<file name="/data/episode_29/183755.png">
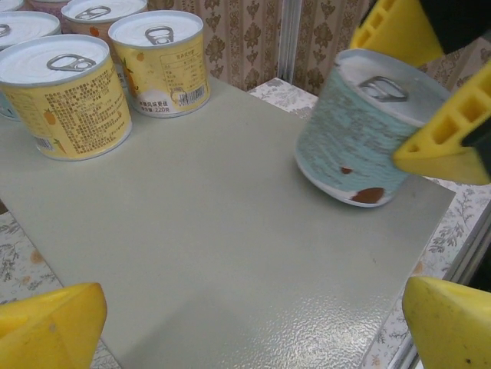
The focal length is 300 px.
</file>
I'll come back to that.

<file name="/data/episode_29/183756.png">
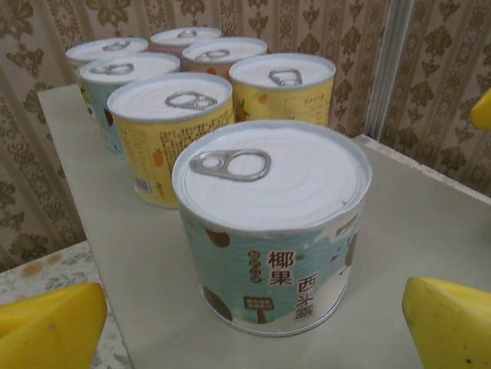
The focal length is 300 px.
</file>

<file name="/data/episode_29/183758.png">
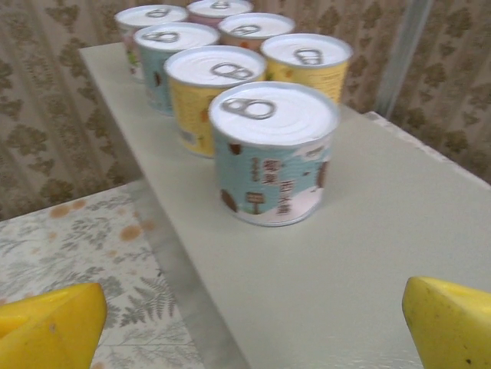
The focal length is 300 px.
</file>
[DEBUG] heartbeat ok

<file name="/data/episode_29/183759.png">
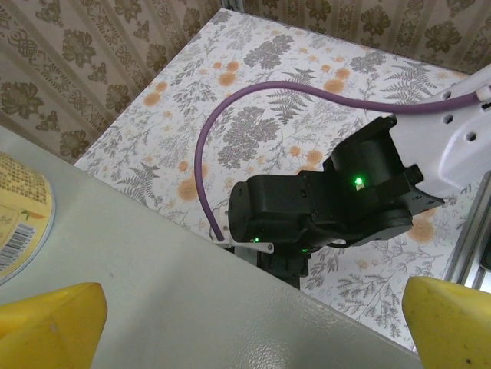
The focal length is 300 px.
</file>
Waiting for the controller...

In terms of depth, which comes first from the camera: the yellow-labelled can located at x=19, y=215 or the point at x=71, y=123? The yellow-labelled can located at x=19, y=215.
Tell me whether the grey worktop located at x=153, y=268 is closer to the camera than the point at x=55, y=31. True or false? True.
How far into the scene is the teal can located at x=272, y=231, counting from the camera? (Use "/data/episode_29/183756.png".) About 3.5 inches.
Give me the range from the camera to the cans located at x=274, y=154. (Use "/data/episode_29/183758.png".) About 6.0 inches.
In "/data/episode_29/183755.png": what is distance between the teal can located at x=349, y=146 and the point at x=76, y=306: About 5.4 inches.
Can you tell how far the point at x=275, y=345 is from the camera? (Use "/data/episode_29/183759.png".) About 4.8 inches.
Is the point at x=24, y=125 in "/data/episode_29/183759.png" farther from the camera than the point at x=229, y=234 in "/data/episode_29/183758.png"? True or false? True.
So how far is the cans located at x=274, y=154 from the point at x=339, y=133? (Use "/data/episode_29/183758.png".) About 5.5 inches.
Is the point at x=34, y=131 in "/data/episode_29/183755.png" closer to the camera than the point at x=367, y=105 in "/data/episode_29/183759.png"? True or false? True.
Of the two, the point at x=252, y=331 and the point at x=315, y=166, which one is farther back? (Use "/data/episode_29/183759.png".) The point at x=315, y=166.
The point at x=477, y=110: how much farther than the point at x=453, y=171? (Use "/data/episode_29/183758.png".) About 21.1 inches.
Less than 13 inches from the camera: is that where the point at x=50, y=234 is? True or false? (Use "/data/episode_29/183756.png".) False.
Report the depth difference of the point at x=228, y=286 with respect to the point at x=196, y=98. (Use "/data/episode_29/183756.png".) About -2.6 inches.
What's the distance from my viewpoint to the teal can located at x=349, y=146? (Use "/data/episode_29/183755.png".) About 6.2 inches.
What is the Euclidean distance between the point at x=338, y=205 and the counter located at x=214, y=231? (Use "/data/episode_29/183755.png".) About 3.2 inches.
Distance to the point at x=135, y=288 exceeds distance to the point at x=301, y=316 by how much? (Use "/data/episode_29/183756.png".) About 1.0 inches.
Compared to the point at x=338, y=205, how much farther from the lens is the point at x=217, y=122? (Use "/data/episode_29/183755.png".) About 2.5 inches.
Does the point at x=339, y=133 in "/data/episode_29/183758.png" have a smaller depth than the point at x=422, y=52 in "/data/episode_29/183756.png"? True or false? True.
